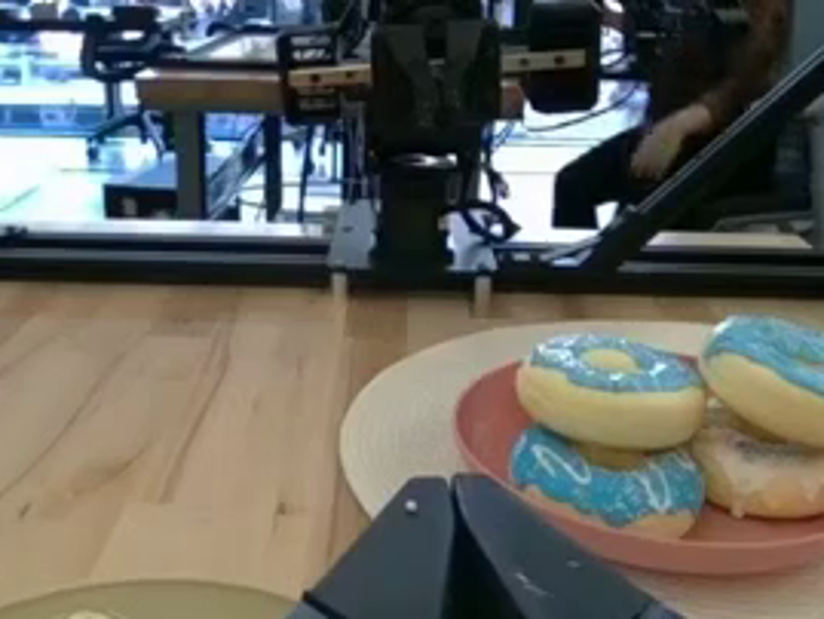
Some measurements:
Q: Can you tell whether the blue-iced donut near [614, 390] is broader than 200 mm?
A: no
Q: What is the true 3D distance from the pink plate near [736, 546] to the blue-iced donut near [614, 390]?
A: approximately 79 mm
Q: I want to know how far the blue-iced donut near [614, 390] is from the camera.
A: approximately 418 mm
